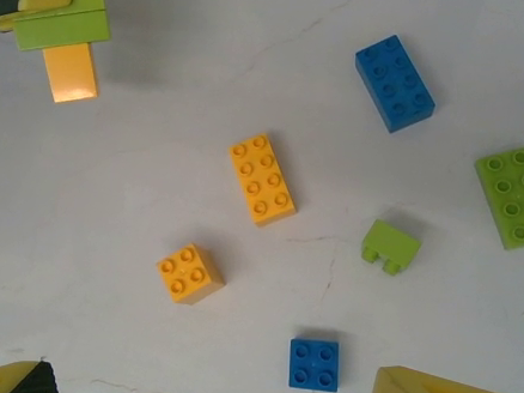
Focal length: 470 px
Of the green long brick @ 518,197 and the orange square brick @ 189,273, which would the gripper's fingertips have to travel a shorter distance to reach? The orange square brick.
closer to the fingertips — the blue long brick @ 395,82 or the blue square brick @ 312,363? The blue square brick.
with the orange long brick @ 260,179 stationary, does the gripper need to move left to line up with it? No.
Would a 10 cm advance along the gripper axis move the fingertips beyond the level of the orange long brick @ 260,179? No.
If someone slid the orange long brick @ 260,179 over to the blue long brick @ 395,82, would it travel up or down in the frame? Up.
